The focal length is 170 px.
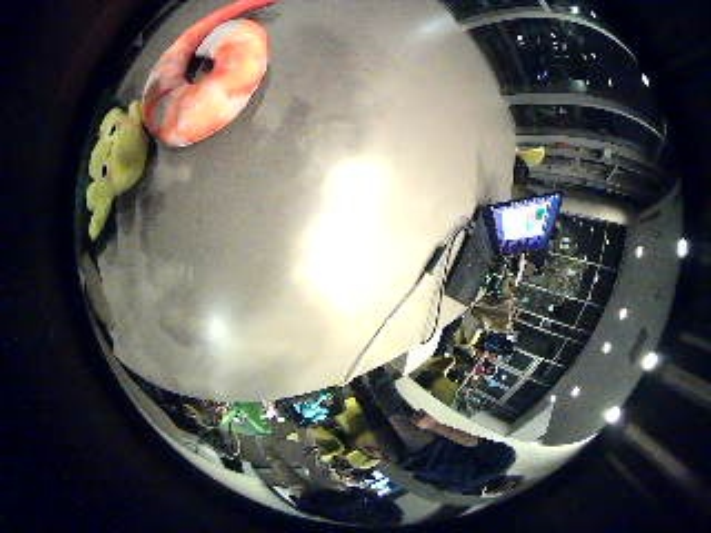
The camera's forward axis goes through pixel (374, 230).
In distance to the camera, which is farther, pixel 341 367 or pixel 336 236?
pixel 341 367

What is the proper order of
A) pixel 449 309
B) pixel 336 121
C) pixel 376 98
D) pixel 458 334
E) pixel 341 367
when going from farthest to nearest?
pixel 458 334, pixel 449 309, pixel 341 367, pixel 376 98, pixel 336 121

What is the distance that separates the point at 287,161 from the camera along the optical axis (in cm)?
13.3

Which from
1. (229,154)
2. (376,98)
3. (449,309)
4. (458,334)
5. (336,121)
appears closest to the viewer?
(229,154)

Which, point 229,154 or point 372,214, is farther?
point 372,214

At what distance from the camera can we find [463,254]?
0.375m

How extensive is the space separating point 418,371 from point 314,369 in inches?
104.91

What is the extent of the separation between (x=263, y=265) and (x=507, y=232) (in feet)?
2.025

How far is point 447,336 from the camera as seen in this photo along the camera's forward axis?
6.449 ft

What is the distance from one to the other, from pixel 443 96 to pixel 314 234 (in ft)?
1.063

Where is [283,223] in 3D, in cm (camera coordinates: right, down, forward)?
(-8.6, 0.1, 14.1)

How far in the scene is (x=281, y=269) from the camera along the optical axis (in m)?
0.145

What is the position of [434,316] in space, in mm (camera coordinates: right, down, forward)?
(147, 243, 384)

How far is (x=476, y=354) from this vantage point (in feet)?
7.412

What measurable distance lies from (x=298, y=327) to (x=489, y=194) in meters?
0.601

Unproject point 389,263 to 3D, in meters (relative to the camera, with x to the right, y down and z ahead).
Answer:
(0.018, 0.059, 0.238)

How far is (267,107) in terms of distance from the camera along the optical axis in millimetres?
110

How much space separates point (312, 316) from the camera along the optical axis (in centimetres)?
17.4

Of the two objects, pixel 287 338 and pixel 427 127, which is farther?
pixel 427 127

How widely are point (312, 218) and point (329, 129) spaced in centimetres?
9.0

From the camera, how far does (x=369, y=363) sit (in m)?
0.261

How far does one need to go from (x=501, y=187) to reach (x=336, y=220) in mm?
686

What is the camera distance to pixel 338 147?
16.1 cm
